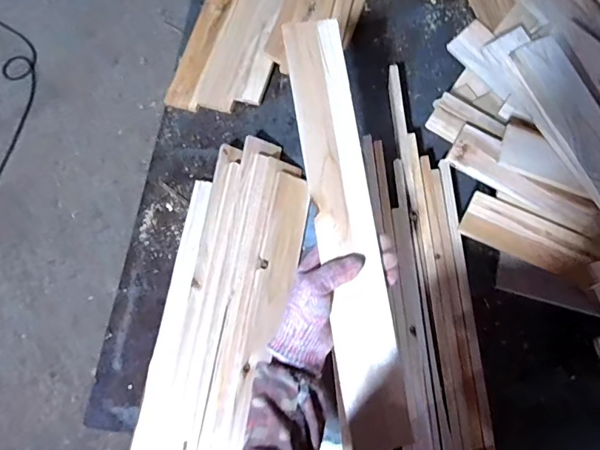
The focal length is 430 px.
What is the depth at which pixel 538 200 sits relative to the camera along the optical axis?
613mm

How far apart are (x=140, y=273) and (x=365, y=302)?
478 mm

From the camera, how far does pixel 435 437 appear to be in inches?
23.16

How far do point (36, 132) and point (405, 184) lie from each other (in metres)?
1.537

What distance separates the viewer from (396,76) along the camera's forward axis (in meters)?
0.742

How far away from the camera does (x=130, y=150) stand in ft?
5.292

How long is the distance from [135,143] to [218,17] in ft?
2.766

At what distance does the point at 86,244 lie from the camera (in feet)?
4.990

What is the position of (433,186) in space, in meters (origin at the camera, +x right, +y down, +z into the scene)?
(0.218, -0.062, 0.678)

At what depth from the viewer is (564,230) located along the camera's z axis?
23.94 inches

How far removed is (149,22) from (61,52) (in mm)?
354

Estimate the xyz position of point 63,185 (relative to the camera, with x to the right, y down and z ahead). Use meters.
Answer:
(-0.818, -0.138, 1.599)

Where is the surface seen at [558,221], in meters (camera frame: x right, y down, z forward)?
(0.386, -0.005, 0.608)

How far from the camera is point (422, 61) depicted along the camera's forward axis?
2.650ft

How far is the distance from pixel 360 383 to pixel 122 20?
1.736 metres

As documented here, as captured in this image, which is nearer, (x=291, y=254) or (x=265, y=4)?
(x=291, y=254)

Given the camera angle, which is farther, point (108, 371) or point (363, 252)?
point (108, 371)

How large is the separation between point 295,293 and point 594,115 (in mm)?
488

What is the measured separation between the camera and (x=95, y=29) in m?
1.744

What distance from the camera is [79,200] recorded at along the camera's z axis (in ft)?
5.172

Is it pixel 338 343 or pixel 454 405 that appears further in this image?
pixel 454 405

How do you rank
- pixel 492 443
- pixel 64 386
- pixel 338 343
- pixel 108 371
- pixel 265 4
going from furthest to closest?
pixel 64 386, pixel 265 4, pixel 108 371, pixel 492 443, pixel 338 343

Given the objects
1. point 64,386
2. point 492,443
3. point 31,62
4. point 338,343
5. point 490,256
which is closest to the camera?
point 338,343
